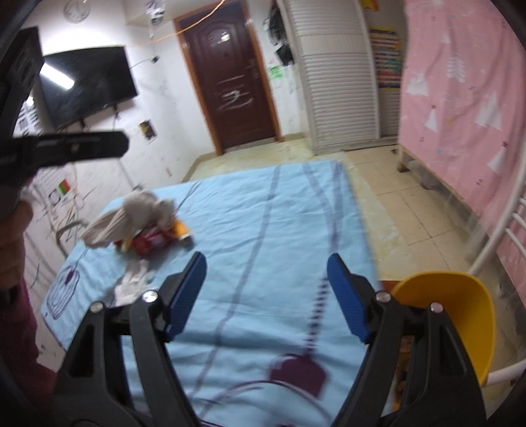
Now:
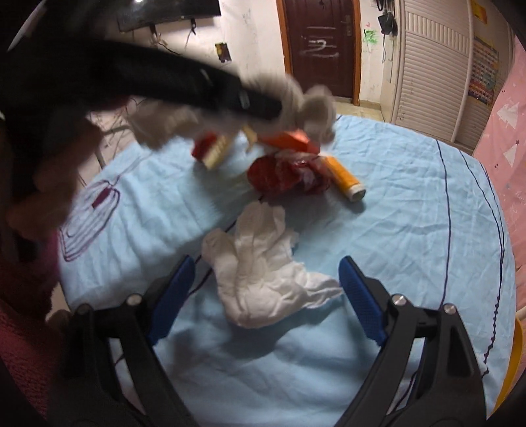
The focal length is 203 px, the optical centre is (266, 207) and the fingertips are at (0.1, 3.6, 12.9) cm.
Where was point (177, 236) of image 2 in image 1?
[107, 287]
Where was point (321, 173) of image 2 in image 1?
[167, 235]
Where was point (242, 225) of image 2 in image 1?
[126, 273]
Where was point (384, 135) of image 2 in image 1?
[227, 185]
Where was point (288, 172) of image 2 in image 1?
[145, 241]
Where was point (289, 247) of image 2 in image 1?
[144, 278]
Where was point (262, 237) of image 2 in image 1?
[136, 277]
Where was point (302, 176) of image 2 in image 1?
[153, 241]
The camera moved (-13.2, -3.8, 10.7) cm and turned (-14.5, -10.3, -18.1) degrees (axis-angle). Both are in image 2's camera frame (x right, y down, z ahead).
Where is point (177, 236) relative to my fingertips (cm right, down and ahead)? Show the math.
Match in image 1: (107, 287)
Lens distortion: too large to triangulate
Estimated depth ≈ 15.5 cm
Right of the camera ≈ -7.3 cm
Down from the camera ≈ 2.4 cm
Offset = (right, down, depth) - fingertips = (-7.3, 2.4, 15.5) - (0.1, 3.6, 12.9) = (-7.4, -1.2, 2.6) cm
Would the fingertips close on that exact spot? no
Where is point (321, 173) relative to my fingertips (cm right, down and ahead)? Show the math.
Match in image 1: (167, 235)
Lens distortion: too large to triangulate
Estimated depth ≈ 15.9 cm
Right of the camera = (x - centre x) × depth / focal length = (321 - 266) × 15.9 / 203 = 4.3 cm
Down from the camera = (y - centre y) × depth / focal length = (173 - 207) × 15.9 / 203 = -2.7 cm
Offset = (right, down, depth) - fingertips = (4.3, -2.7, 15.9) - (0.1, 3.6, 12.9) = (4.2, -6.3, 3.0) cm
Would the fingertips close on that exact spot? no
